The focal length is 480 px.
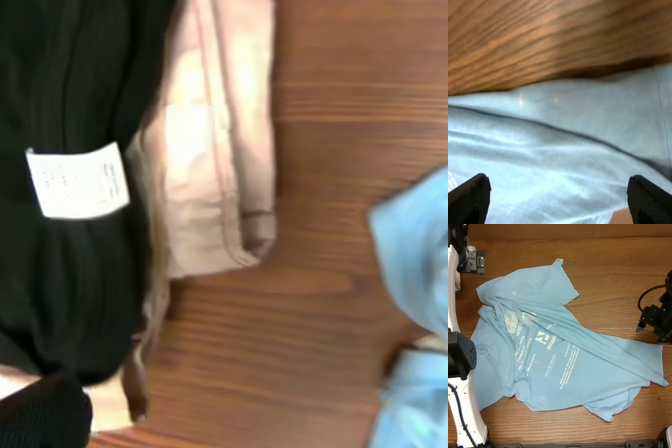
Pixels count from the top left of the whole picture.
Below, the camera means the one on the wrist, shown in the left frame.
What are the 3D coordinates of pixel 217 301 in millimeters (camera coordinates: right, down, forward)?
(-3, 48, 301)

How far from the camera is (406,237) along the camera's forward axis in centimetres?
25.4

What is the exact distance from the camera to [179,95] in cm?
22.0

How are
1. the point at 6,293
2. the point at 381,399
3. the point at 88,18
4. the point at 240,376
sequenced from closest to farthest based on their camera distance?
1. the point at 88,18
2. the point at 6,293
3. the point at 381,399
4. the point at 240,376

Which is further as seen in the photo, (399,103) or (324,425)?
(324,425)

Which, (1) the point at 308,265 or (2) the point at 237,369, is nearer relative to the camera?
(1) the point at 308,265

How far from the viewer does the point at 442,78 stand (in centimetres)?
24.2

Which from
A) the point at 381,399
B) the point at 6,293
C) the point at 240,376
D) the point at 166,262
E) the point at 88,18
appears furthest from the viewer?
the point at 240,376

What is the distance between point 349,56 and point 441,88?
5.5 centimetres

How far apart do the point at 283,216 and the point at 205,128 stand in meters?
0.08

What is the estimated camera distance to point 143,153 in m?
0.23

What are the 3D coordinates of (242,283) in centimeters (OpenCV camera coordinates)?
(1.2, 3.6, 29.4)

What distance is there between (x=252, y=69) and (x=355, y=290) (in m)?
0.13

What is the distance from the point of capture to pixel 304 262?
0.28 meters

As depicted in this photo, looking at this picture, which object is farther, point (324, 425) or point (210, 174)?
point (324, 425)

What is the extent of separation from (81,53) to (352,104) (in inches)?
5.84

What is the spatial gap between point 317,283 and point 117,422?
0.418 feet

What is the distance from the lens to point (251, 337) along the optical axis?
294 millimetres

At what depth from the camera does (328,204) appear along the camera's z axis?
0.27 meters

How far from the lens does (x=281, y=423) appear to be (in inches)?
11.43

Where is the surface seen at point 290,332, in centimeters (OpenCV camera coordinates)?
(4.1, 6.6, 28.4)

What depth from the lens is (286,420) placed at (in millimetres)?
289

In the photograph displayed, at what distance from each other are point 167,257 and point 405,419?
0.528 feet
